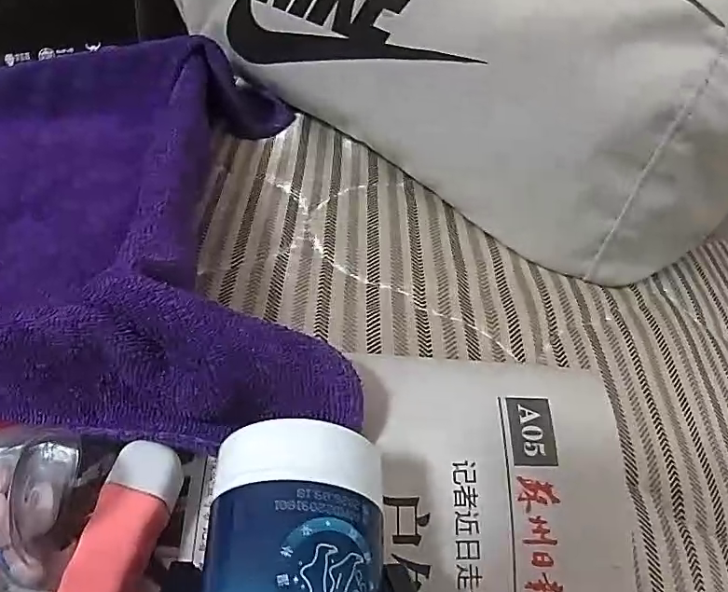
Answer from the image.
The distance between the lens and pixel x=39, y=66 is 10.0 in.
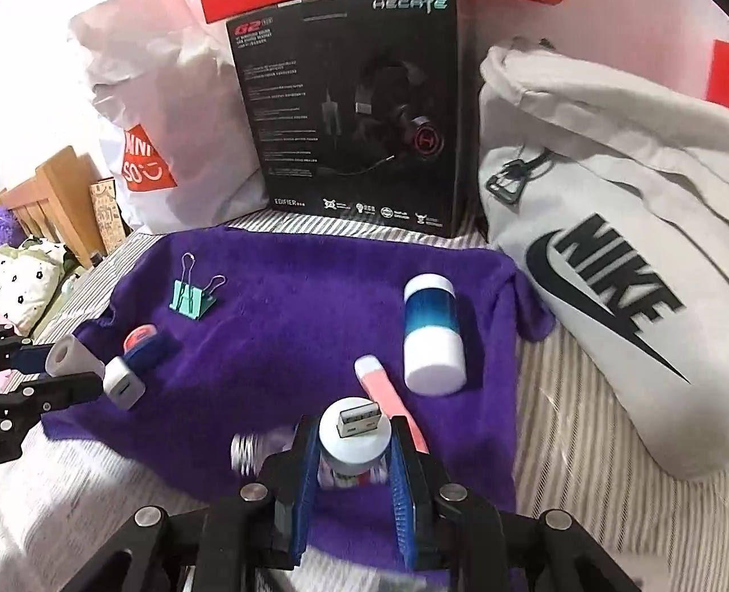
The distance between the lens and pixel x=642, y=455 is 6.3 in.
